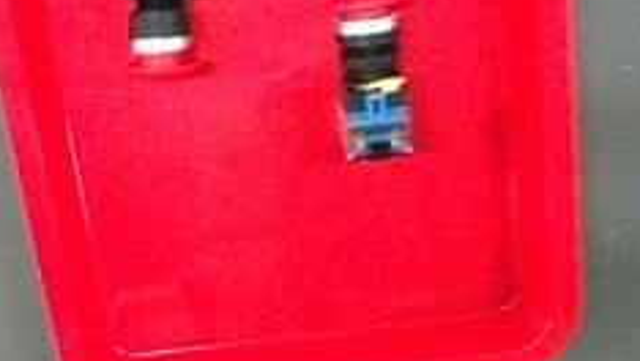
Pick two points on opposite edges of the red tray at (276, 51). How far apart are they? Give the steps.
Actual span ~ 26.7 cm
Endpoints: (4, 99), (568, 0)
Apparent span = sqrt((568 - 4)**2 + (99 - 0)**2) = 573 px
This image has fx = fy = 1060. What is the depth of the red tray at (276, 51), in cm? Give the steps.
Distance = focal length * actual span / apparent span = 1060 * 26.7 / 573 = 49.4 cm
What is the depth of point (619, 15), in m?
0.501
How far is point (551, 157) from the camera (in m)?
0.513
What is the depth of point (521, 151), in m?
0.522
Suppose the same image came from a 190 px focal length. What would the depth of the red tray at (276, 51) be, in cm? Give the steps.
Distance = focal length * actual span / apparent span = 190 * 26.7 / 573 = 8.9 cm
